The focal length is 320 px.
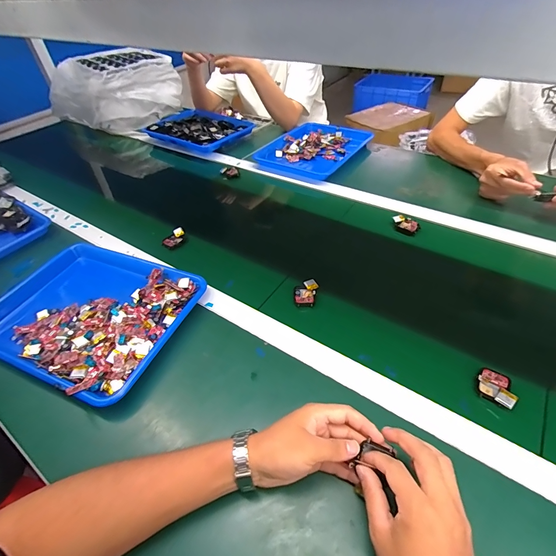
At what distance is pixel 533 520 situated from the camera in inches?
12.97

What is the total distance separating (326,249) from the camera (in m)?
1.03

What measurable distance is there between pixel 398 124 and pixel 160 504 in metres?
2.31

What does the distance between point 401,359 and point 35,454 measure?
0.50 meters

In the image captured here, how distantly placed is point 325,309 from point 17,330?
0.50 metres

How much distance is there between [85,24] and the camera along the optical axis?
1.189 ft

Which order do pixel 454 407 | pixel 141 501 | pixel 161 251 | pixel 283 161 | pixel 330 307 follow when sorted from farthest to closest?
pixel 283 161 → pixel 161 251 → pixel 330 307 → pixel 454 407 → pixel 141 501

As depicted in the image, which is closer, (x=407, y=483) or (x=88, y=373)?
(x=407, y=483)

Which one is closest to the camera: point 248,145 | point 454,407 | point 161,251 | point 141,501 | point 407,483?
point 407,483

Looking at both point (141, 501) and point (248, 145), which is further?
point (248, 145)

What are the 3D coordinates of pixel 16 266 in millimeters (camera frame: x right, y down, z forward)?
(-548, -24, 674)

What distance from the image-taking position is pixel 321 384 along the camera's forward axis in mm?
443

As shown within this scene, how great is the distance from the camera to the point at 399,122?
2075mm

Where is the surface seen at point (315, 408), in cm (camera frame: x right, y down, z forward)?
(4.1, 14.2, 34.9)

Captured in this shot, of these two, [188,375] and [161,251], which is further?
[161,251]

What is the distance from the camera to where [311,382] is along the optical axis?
0.44 m

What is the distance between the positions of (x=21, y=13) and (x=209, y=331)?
50.0cm

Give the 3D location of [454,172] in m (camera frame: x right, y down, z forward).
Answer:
(0.453, -0.272, 0.826)

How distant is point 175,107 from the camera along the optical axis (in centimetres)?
116.4

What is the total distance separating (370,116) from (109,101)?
1712 millimetres

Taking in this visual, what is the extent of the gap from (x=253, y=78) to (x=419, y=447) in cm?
97.3

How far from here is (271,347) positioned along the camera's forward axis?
1.585 feet

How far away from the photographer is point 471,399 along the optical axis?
1.367 feet
